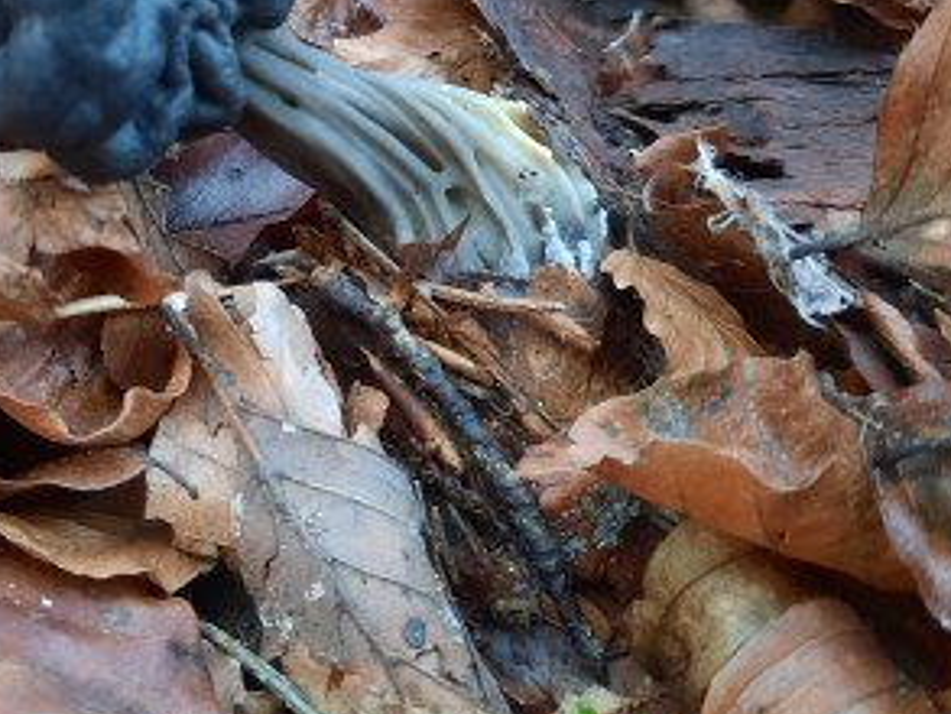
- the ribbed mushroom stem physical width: 1.9 centimetres.
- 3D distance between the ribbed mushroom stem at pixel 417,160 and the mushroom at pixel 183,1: 3.8 centimetres.
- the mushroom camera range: 25.8 centimetres.
